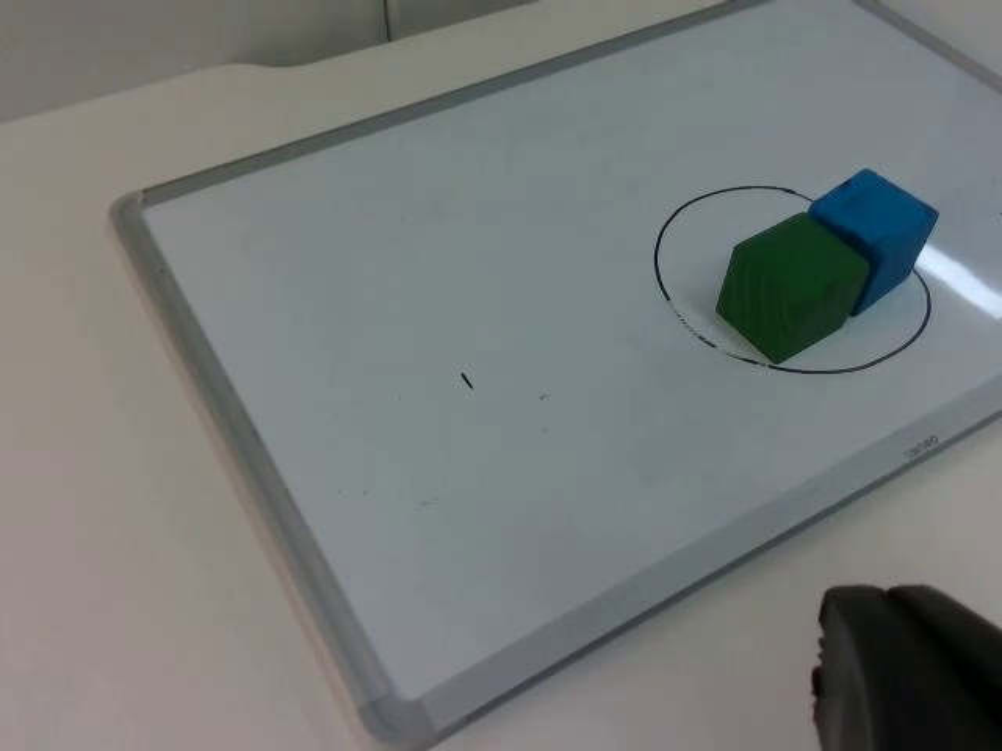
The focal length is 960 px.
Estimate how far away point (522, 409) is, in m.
0.491
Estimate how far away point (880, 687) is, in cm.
9.2
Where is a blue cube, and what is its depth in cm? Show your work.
Position in the image: (875, 227)
Edge pixels: (841, 183), (904, 278)
Apparent size = √((904 − 841)² + (278 − 183)²) = 114 px
Actual size ≈ 6.5 cm
Distance from the camera = focal length × actual size / apparent size = 960 × 6.5 / 114 = 54.7 cm
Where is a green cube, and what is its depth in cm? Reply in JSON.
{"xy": [789, 283], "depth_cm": 48.0}
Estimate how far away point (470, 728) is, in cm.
38.7
